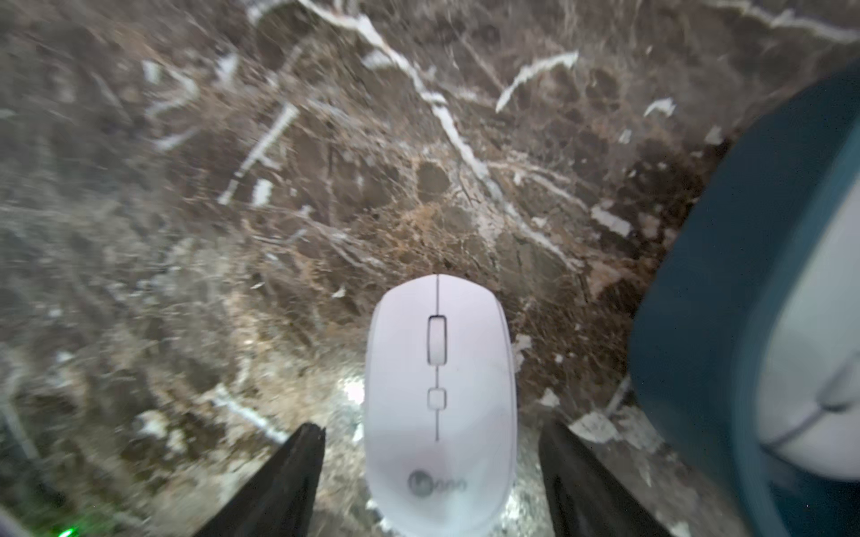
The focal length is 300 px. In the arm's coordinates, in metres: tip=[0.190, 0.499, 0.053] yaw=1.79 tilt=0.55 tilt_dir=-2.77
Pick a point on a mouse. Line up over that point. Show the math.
Mouse: at (439, 371)
Where the gripper would land: (430, 429)
Error right in the image ≈ 0.003 m
Error up in the image ≈ 0.018 m
Image right, in the arm's axes = (cos(yaw), sin(yaw)) = (cos(1.79), sin(1.79)) = (-0.217, 0.976)
Image up, in the arm's axes = (-sin(yaw), cos(yaw)) = (-0.976, -0.217)
Move = error right · image right + error up · image up = 0.003 · (-0.217, 0.976) + 0.018 · (-0.976, -0.217) = (-0.018, -0.001) m
New position = tip + move = (0.190, 0.499) + (-0.018, -0.001) = (0.172, 0.498) m
Length of the move = √((-0.018)² + (-0.001)²) = 0.018 m
Lined up before moving (within 0.02 m)? 0.018 < 0.02, so yes
